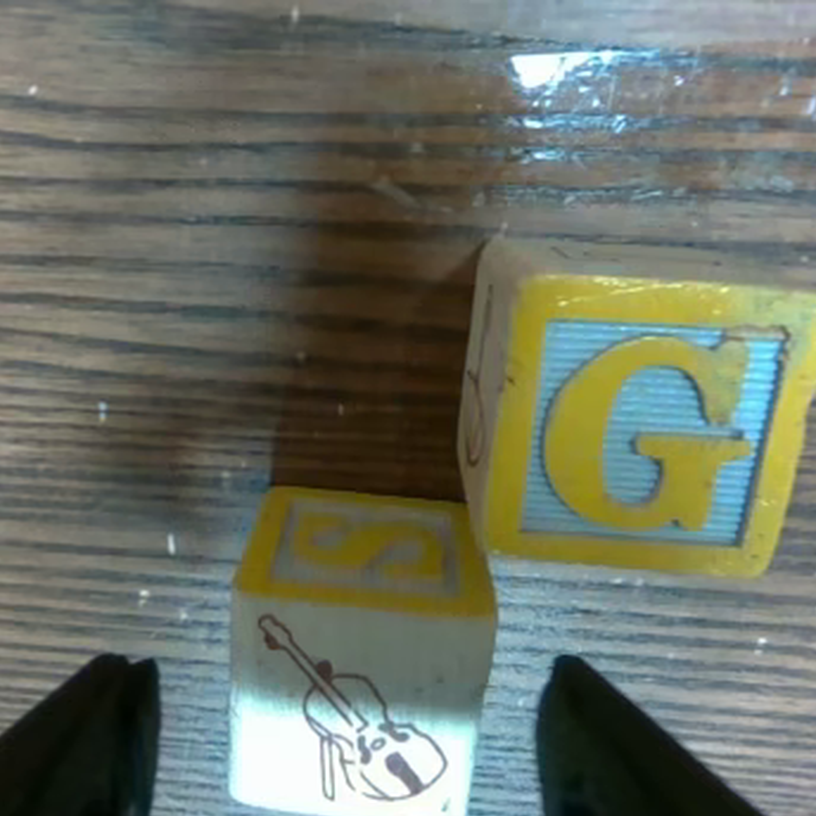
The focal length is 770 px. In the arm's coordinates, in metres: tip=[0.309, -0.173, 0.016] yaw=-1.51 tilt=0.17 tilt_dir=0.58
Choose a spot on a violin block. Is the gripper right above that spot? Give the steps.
Violin block: pixel (361, 627)
Spot straight below the gripper: (314, 701)
Offset right in the image ≈ 0.006 m
Offset up in the image ≈ 0.015 m
Image right, in the arm's axes = (cos(yaw), sin(yaw)) = (cos(-1.51), sin(-1.51)) = (0.061, -0.998)
Image up, in the arm's axes = (-sin(yaw), cos(yaw)) = (0.998, 0.061)
Move = offset right × image right + offset up × image up = 0.006 × (0.061, -0.998) + 0.015 × (0.998, 0.061) = (0.015, -0.005) m
Target = tip + move = (0.309, -0.173) + (0.015, -0.005) = (0.324, -0.178) m
Length of the move = √(0.015² + (-0.005)²) = 0.016 m
Lined up (within 0.02 m)? 0.016 < 0.02, so yes
